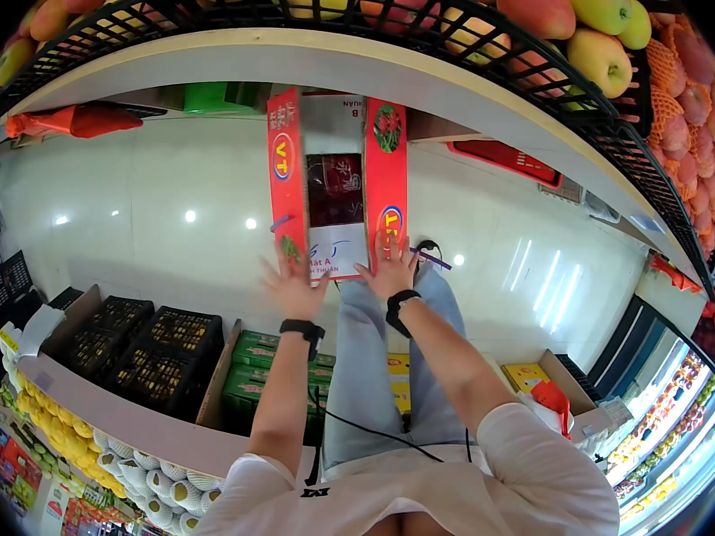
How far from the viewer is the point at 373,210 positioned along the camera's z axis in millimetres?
571

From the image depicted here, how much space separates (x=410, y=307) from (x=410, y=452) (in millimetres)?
276

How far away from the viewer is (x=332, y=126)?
21.91 inches

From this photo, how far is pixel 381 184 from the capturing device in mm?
569

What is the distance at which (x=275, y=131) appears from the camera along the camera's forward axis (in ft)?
1.709

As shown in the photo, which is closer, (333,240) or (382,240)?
(382,240)

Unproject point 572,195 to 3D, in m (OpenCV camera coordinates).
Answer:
(0.855, -0.294, 0.816)

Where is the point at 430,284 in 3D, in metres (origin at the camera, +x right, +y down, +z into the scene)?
(0.265, 0.059, 0.969)

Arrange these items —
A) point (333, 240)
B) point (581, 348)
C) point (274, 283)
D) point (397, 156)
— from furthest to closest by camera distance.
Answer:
point (581, 348), point (333, 240), point (397, 156), point (274, 283)

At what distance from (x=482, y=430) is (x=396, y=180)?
531 millimetres

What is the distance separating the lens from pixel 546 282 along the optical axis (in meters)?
2.621

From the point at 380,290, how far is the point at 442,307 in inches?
17.35

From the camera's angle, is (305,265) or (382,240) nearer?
(305,265)

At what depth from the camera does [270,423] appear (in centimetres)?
33.3

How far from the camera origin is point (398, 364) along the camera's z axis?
1.206m

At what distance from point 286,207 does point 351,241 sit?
182 mm

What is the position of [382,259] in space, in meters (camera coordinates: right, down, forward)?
(0.050, -0.018, 0.550)

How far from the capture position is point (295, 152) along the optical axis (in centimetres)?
47.9

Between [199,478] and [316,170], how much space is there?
86.4 cm

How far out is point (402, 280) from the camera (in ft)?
1.733

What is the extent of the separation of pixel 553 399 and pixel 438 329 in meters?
1.012

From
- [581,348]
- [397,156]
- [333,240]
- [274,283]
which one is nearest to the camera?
[274,283]
